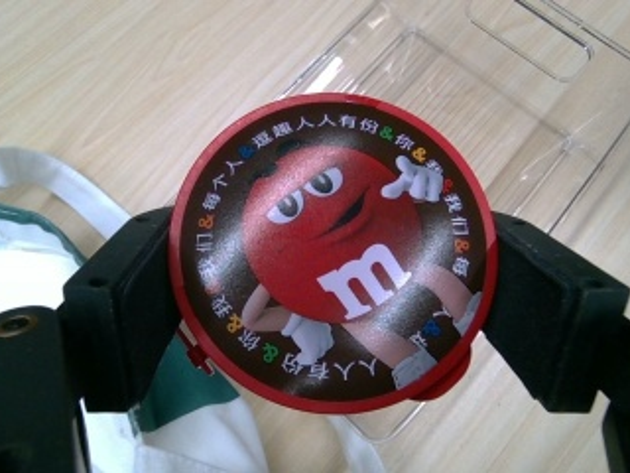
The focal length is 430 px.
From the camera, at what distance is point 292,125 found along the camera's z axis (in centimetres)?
7.9

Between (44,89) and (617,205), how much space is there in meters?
0.43

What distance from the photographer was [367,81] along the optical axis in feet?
1.07

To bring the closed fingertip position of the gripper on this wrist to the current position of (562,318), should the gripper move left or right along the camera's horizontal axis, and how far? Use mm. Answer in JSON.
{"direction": "right", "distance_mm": 34}

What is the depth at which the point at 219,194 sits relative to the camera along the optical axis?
0.250 ft

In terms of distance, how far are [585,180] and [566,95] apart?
2.71 inches

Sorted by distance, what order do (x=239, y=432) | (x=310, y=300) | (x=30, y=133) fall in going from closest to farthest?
(x=310, y=300)
(x=239, y=432)
(x=30, y=133)

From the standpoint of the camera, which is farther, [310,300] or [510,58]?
[510,58]

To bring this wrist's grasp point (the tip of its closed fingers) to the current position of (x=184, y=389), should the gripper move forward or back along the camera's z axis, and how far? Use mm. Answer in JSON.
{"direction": "forward", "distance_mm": 105}

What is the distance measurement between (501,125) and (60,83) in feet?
1.10

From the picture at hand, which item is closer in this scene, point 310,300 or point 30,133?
point 310,300

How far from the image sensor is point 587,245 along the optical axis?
0.30 metres

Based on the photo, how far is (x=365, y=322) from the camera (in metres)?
0.07

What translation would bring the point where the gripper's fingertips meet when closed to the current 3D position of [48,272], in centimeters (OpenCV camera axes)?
(-15.8, 1.3, 12.4)

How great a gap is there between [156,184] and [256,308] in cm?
25.8

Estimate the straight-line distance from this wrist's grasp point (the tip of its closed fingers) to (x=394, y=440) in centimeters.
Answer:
19.7

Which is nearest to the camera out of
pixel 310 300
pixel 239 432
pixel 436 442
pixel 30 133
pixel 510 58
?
pixel 310 300

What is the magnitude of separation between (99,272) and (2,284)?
0.23 meters

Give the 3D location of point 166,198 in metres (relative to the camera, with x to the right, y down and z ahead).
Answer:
(-0.106, -0.027, 0.299)

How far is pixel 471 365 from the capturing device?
27.8 cm

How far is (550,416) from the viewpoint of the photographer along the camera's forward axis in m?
0.27

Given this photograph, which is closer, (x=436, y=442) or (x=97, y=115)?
(x=436, y=442)

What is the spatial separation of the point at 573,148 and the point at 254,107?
0.24 m

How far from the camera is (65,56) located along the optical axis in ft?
1.07

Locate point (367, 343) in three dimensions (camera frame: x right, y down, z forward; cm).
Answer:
(0.9, 1.8, 7.1)

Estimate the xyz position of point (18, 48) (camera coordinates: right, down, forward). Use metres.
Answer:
(-0.235, -0.149, 0.326)

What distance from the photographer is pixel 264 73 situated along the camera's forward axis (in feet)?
1.07
